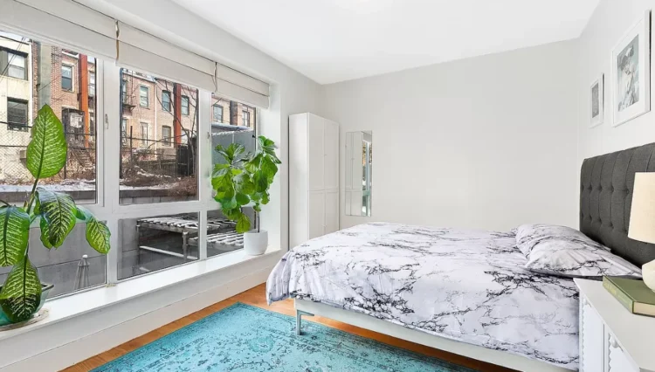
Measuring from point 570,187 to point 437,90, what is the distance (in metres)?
1.77

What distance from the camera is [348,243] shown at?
2.32 metres

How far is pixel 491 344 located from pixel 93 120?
2.96 m

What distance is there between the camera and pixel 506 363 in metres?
1.54

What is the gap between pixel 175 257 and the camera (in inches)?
117

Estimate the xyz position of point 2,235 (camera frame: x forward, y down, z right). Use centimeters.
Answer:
(149, 24, -159)

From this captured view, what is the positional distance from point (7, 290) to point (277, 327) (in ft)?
5.24

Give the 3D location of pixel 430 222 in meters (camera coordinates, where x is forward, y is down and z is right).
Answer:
(3.80, 0.45, 1.29)

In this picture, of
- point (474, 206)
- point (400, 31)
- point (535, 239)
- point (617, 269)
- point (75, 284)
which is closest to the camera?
point (617, 269)

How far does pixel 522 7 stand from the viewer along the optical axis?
2.52 m

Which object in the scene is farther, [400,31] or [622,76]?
[400,31]

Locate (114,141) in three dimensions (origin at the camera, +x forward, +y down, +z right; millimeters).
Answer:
(2373, -344, -1660)

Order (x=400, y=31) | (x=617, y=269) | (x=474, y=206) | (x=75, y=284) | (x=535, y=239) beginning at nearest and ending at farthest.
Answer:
(x=617, y=269) → (x=535, y=239) → (x=75, y=284) → (x=400, y=31) → (x=474, y=206)

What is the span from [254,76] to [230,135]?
0.74m

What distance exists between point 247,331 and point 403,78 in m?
3.41

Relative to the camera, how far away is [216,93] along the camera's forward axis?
3.06m

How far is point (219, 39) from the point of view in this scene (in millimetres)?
2928

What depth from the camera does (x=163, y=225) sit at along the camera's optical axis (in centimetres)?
282

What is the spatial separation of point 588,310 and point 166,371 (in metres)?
2.19

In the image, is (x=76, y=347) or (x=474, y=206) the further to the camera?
(x=474, y=206)

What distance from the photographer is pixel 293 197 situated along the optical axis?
3.88 metres

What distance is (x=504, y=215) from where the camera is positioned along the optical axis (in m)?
3.41

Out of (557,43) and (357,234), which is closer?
(357,234)
